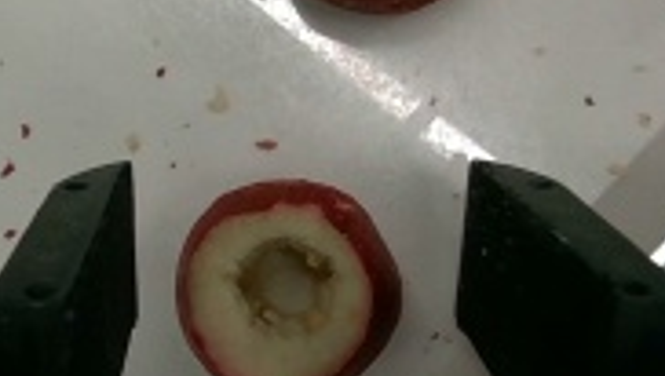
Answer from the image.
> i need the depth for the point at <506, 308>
89 mm
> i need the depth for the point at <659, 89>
123 mm
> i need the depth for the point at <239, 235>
104 mm
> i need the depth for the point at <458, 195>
124 mm
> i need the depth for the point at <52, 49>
128 mm
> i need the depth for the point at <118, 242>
93 mm
